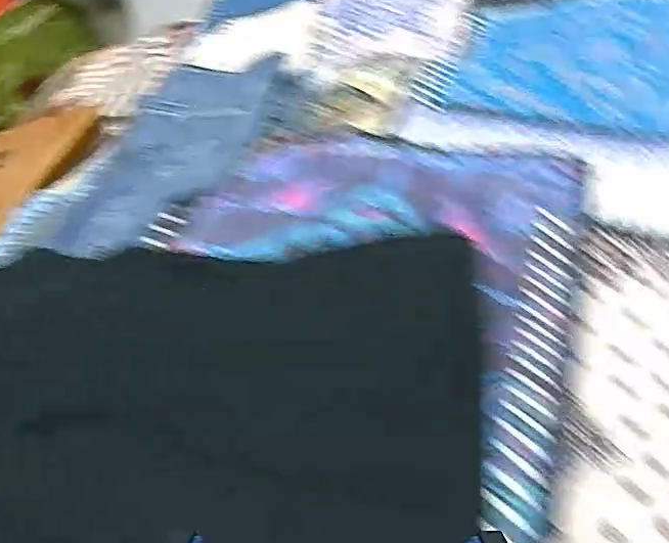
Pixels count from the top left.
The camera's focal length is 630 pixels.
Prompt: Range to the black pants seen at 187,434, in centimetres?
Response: 19.2 centimetres.

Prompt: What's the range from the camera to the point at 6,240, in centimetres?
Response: 53.8 centimetres.

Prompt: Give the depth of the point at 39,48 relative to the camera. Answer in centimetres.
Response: 151.2 centimetres.

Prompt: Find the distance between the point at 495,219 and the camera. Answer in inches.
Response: 12.6 inches.

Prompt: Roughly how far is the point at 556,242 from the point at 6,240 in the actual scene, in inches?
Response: 18.8 inches.

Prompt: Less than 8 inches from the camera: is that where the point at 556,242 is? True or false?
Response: False.

